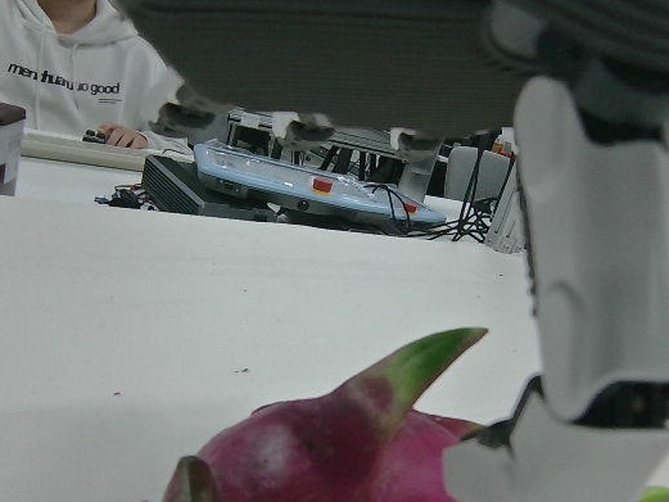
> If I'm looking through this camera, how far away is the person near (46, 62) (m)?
around 1.373 m
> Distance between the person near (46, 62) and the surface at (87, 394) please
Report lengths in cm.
around 127.0 cm
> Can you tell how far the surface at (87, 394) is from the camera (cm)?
around 32.3 cm
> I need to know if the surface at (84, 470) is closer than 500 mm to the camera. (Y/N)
Y
